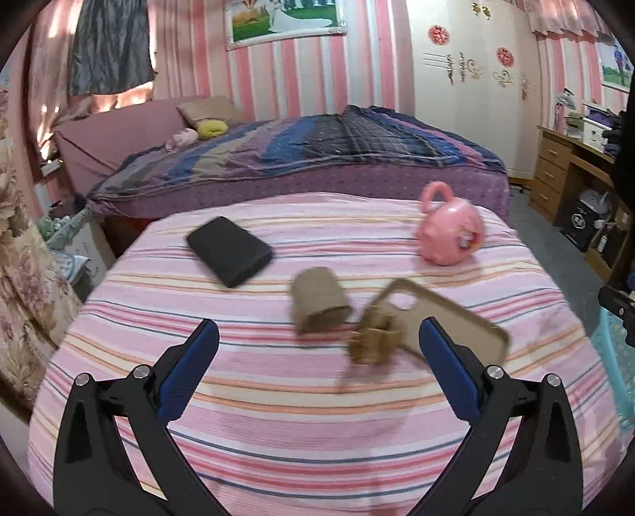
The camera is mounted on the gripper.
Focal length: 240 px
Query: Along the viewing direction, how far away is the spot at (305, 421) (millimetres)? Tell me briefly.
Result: 154 mm, roughly.
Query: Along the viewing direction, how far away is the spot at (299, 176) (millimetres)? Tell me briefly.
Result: 815 mm, roughly.
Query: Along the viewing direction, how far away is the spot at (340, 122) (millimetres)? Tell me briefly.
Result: 1405 mm, roughly.
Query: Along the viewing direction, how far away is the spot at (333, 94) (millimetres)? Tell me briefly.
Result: 2279 mm, roughly.
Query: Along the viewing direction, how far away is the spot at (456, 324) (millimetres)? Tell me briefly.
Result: 209 mm, roughly.
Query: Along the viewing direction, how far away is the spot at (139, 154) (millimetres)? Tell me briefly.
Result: 1251 mm, roughly.
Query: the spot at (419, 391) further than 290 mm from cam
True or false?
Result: False.
